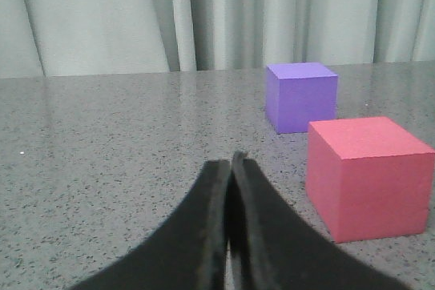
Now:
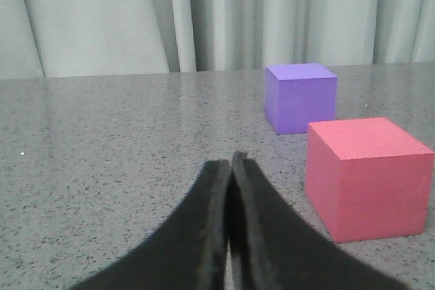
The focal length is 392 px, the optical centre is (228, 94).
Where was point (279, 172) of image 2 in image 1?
[280, 172]
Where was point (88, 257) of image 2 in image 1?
[88, 257]
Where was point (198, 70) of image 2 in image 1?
[198, 69]
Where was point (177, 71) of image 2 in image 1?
[177, 70]
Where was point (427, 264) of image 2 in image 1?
[428, 264]
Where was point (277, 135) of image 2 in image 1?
[278, 135]
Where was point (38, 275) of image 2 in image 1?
[38, 274]
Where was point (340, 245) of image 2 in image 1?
[340, 245]
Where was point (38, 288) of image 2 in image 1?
[37, 288]
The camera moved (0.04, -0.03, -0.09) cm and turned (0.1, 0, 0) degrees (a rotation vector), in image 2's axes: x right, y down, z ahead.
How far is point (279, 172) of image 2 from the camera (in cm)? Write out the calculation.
Same point in image 1: (280, 172)
Lens distortion: small
Corrected for the turn = (280, 172) rotated by (-0.1, 0, 0) degrees = (280, 173)
Disparity in x = 280 - 279 = 1 px, too small to triangulate
Depth by eye ≈ 33.1 cm
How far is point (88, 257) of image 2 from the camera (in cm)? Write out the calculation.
Same point in image 1: (88, 257)
Lens distortion: small
Corrected for the turn = (88, 257) rotated by (-0.1, 0, 0) degrees = (88, 258)
Disparity in y = 258 - 257 = 1 px, too small to triangulate
Depth by eye ≈ 24.0 cm
